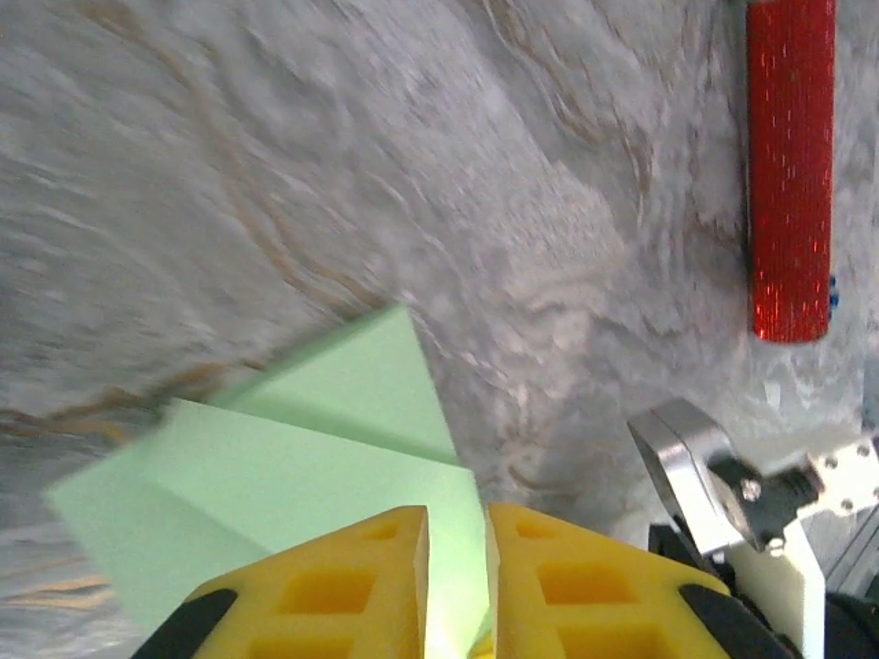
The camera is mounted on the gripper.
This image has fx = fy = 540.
fingers to the light green paper at x=282, y=483 forward along the gripper's pointing direction: 1.6 inches
lateral correction for the light green paper at x=282, y=483: 1.8 inches to the left
